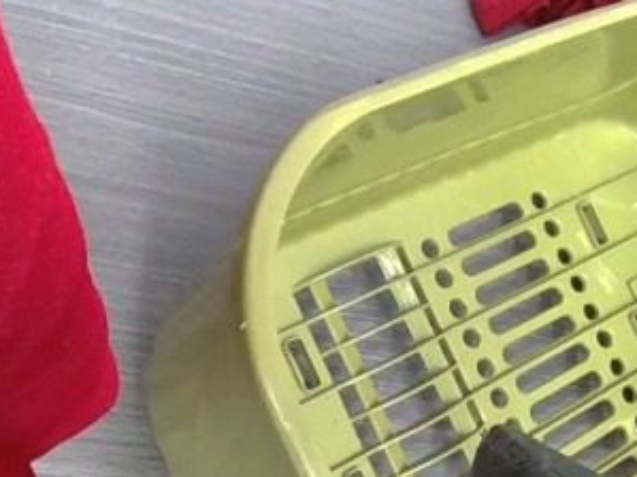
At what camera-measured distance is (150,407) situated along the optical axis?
36.4 centimetres

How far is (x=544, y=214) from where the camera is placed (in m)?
0.50

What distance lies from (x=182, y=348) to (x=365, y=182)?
13.8cm

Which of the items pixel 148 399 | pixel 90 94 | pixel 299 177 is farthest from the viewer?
pixel 90 94

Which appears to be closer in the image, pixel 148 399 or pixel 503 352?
pixel 148 399

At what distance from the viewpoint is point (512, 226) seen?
0.49 m

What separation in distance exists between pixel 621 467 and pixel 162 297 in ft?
0.84

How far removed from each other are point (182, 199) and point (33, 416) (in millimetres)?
272

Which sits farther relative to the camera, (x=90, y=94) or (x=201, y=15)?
(x=201, y=15)

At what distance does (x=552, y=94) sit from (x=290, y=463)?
0.828ft

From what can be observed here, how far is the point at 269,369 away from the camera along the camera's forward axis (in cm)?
23.7

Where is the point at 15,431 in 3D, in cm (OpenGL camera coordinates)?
(-5.6, -3.6, -16.3)

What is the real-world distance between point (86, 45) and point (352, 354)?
0.619 feet

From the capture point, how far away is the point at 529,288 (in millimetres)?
485

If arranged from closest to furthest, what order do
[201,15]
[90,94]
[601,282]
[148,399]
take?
[148,399] < [90,94] < [201,15] < [601,282]

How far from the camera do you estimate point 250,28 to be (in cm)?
47.4

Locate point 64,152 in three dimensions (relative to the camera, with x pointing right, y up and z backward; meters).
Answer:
(-0.114, 0.039, -0.408)

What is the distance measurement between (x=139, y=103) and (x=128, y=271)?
8.2cm

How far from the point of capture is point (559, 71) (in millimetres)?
378

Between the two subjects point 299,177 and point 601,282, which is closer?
point 299,177

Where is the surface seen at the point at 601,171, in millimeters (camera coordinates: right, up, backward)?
(152, 35, -529)

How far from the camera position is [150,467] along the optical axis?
0.39 metres

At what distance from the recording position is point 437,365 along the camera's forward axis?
0.45 metres
